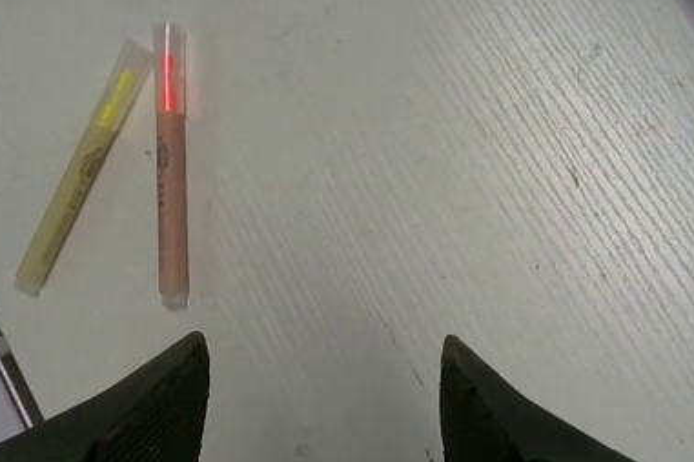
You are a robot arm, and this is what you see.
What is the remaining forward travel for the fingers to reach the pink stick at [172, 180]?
0.137 m.

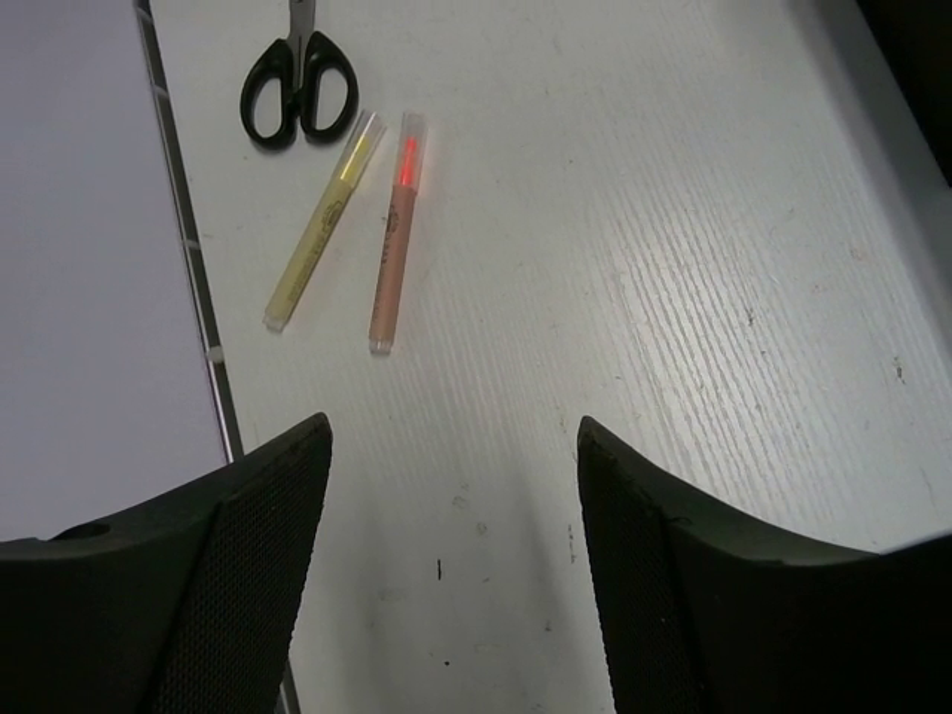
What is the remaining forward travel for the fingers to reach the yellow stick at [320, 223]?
0.154 m.

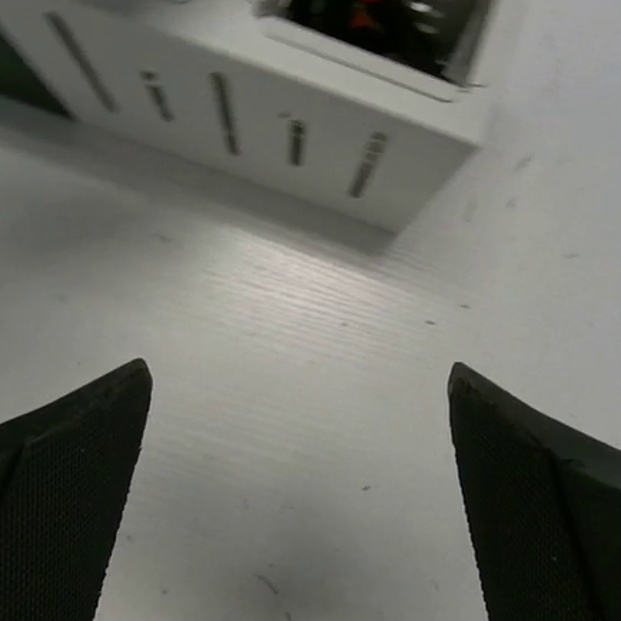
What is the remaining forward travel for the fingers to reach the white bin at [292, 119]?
0.110 m.

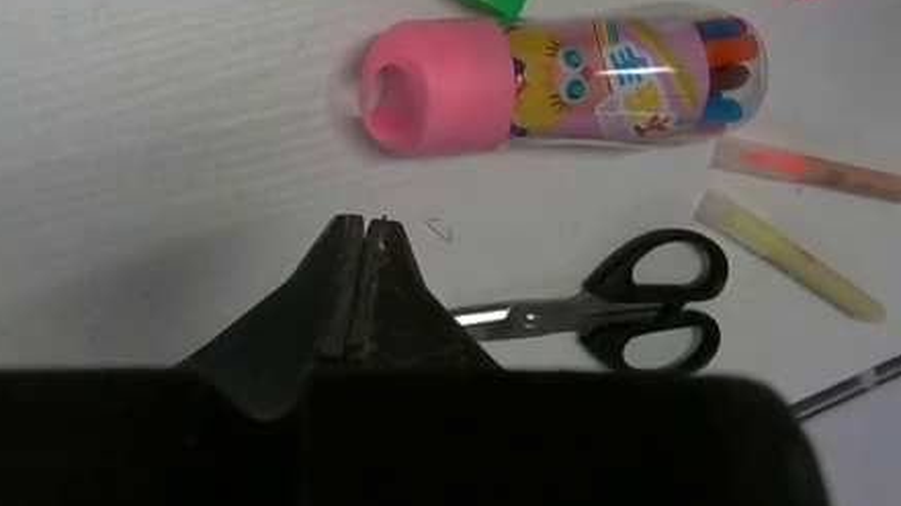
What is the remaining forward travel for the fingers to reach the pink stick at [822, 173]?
0.122 m.

